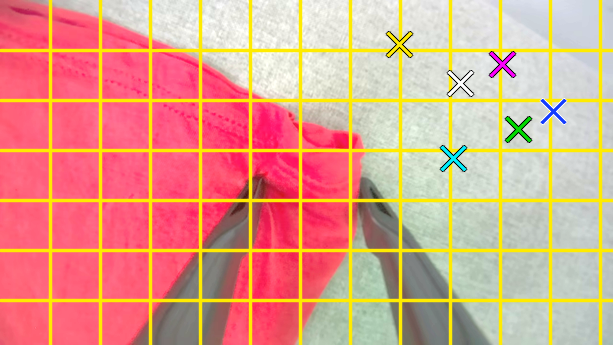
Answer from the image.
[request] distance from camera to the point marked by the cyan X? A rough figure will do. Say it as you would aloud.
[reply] ten centimetres
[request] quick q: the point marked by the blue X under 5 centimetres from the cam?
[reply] no
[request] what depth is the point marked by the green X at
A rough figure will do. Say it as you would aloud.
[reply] ten centimetres
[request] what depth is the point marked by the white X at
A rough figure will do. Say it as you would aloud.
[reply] ten centimetres
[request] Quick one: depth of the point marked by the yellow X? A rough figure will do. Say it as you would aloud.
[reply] ten centimetres
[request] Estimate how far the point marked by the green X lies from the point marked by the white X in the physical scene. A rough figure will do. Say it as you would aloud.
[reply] four centimetres
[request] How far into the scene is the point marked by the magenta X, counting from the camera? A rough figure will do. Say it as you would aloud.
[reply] ten centimetres
